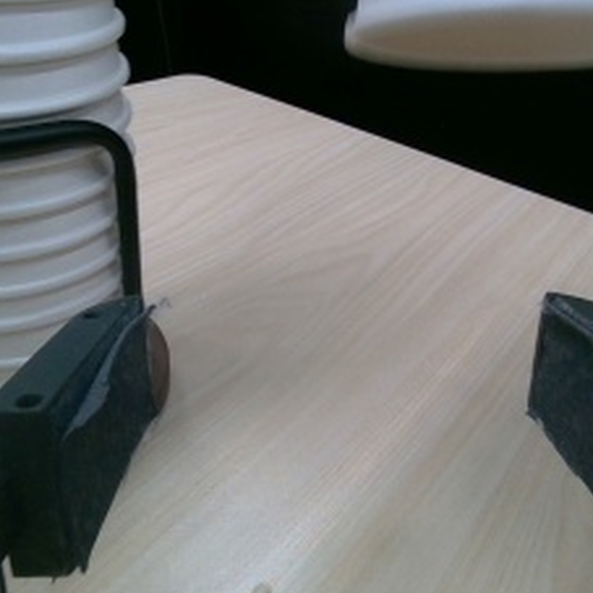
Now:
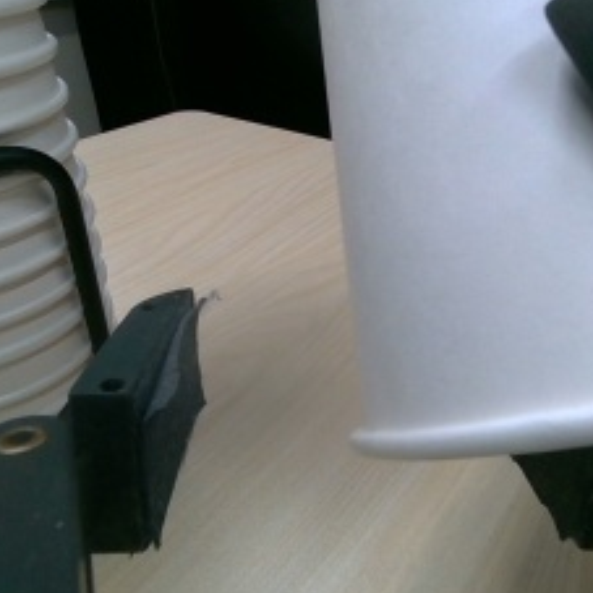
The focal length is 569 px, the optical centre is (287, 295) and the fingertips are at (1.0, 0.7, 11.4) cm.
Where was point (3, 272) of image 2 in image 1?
[58, 238]
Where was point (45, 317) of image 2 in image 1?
[88, 282]
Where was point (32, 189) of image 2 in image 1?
[92, 161]
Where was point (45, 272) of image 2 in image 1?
[95, 240]
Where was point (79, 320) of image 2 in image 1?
[117, 287]
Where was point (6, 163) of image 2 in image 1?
[77, 136]
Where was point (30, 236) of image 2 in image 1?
[85, 205]
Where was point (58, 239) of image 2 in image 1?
[110, 209]
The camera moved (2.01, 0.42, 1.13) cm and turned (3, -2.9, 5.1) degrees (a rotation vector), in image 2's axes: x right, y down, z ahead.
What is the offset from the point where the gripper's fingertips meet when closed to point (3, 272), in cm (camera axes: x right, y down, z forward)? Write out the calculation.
Same point in image 1: (58, 238)
Lens distortion: small
With the camera's turn undone = (58, 238) rotated by (-3, 2.9, -5.1) degrees = (89, 288)
Shift in x = 89 - 3 = 86 px
Pixels from centre = 89 - 287 = -198 px
Depth = (focal length * move right - pixels from centre * move ahead) / shift = (569 * 2.01 - (-198) * 1.13) / 86 = (1143.69 - (-223.74)) / 86 = 1367.43 / 86 = 15.9 cm
Right of the camera = (x - centre x) * depth / focal length = (3 - 287) * 15.9 / 569 = -7.9 cm
Down from the camera = (y - centre y) * depth / focal length = (272 - 295) * 15.9 / 569 = -0.6 cm
Offset = (right, down, depth) - fingertips = (-7.9, -0.6, 15.9) - (1.0, 0.7, 11.4) = (-8.9, -1.3, 4.5) cm
Between the fingers? no
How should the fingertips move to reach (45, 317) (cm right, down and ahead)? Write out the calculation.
Same point in image 1: (88, 282)
Lens distortion: small
With the camera's turn undone = (88, 282) rotated by (-3, 2.9, -5.1) degrees = (121, 328)
Shift in x = 121 - 45 = 76 px
Pixels from centre = 121 - 287 = -166 px
Depth = (focal length * move right - pixels from centre * move ahead) / shift = (569 * 2.01 - (-166) * 1.13) / 76 = (1143.69 - (-187.58)) / 76 = 1331.27 / 76 = 17.5 cm
Right of the camera = (x - centre x) * depth / focal length = (45 - 287) * 17.5 / 569 = -7.4 cm
Down from the camera = (y - centre y) * depth / focal length = (317 - 295) * 17.5 / 569 = 0.7 cm
Offset = (right, down, depth) - fingertips = (-7.4, 0.7, 17.5) - (1.0, 0.7, 11.4) = (-8.4, 0.0, 6.1) cm
Between the fingers? no
